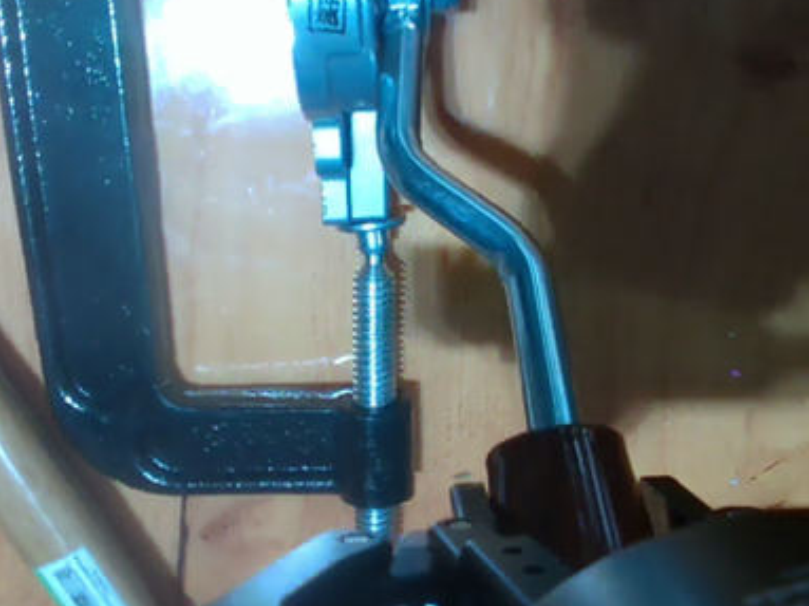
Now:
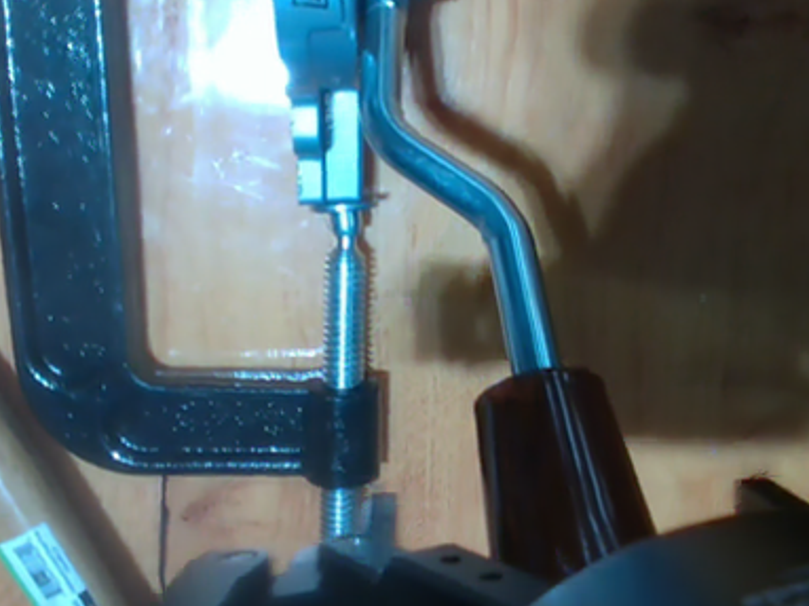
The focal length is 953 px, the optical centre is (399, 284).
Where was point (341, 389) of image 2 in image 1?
[372, 408]
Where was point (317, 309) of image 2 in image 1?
[347, 327]
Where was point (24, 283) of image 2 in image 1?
[51, 302]
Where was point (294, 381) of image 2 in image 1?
[324, 398]
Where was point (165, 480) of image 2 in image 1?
[185, 499]
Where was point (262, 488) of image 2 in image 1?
[284, 506]
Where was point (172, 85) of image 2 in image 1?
[208, 108]
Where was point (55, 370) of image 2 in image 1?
[85, 393]
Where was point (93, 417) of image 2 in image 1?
[125, 438]
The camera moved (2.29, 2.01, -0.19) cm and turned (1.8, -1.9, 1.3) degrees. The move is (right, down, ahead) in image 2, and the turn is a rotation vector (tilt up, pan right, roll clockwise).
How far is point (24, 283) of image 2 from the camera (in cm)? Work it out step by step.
Match in image 1: (51, 302)
Lens distortion: small
With the camera's turn undone = (51, 302) rotated by (-1.8, 1.9, -1.3) degrees = (87, 339)
Parallax in x = 87 - 24 = 63 px
Pixels from centre = 87 - 399 = -312 px
Depth = (focal length * move right - pixels from centre * move ahead) / parallax = (953 * 2.29 - (-312) * (-0.19)) / 63 = (2182.37 - 59.28) / 63 = 2123.09 / 63 = 33.7 cm
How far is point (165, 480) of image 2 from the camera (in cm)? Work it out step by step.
Match in image 1: (185, 499)
Lens distortion: small
With the camera's turn undone = (185, 499) rotated by (-1.8, 1.9, -1.3) degrees = (222, 534)
Parallax in x = 222 - 165 = 57 px
Pixels from centre = 222 - 399 = -177 px
Depth = (focal length * move right - pixels from centre * move ahead) / parallax = (953 * 2.29 - (-177) * (-0.19)) / 57 = (2182.37 - 33.63) / 57 = 2148.74 / 57 = 37.7 cm
